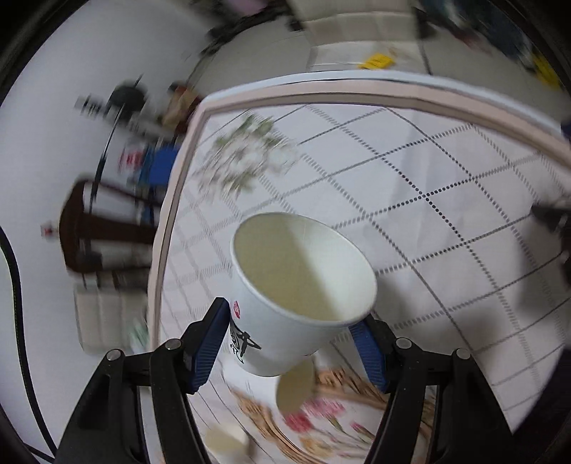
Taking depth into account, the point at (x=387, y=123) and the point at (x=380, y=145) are 3.2 cm apart.
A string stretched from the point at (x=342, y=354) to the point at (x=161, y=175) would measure 151.8 cm.
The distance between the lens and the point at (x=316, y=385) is 21.8 cm.
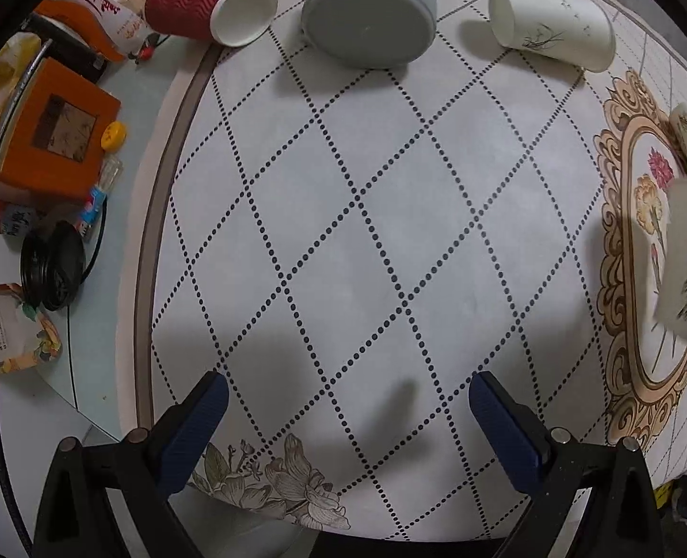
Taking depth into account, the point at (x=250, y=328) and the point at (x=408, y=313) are 9.0 cm apart.
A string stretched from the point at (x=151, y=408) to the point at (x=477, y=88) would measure 32.6 cm.
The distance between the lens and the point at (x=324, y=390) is 15.4 cm.
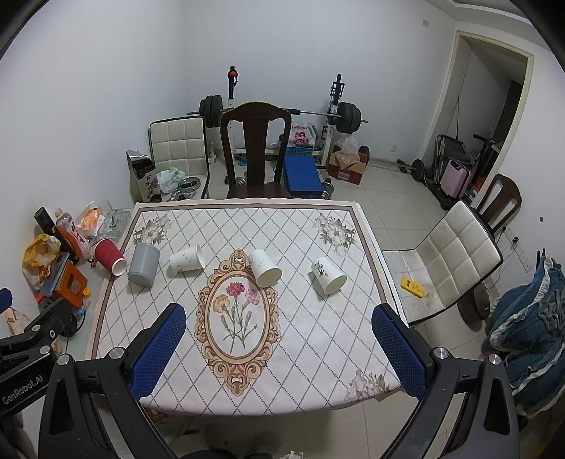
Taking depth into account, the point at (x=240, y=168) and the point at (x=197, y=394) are 220.6 cm apart.
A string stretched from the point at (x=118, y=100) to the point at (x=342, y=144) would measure 197.8 cm.
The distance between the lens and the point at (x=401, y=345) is 7.5 cm.
